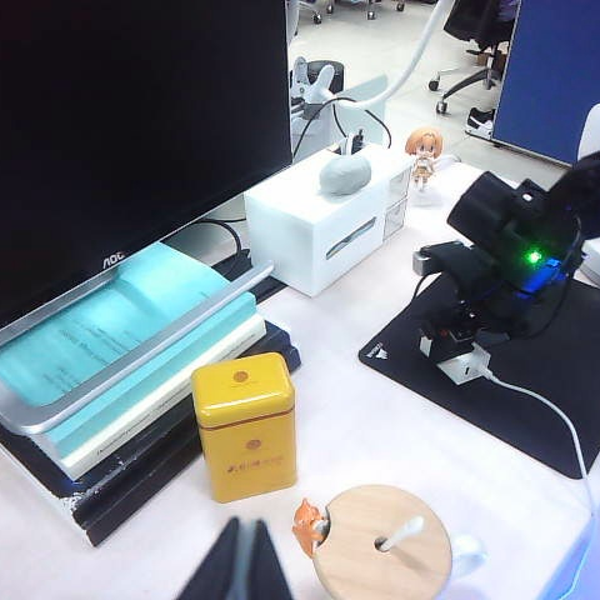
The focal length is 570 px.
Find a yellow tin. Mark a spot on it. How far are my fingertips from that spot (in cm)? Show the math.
Where the fingertips would meet: pixel (246, 528), depth: about 9.5 cm
Yellow tin: pixel (245, 394), depth: about 47.4 cm
Ahead = object depth - fingertip depth = 47.4 - 9.5 = 37.9 cm
Right of the fingertips: about -3.8 cm
Down from the fingertips: about 4.0 cm
Total distance = sqrt(ahead^2 + right^2 + down^2) = sqrt(37.9^2 + (-3.8)^2 + 4.0^2) = 38.3 cm
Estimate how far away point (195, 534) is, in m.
0.522
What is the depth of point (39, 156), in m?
0.439
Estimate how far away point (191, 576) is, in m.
0.493
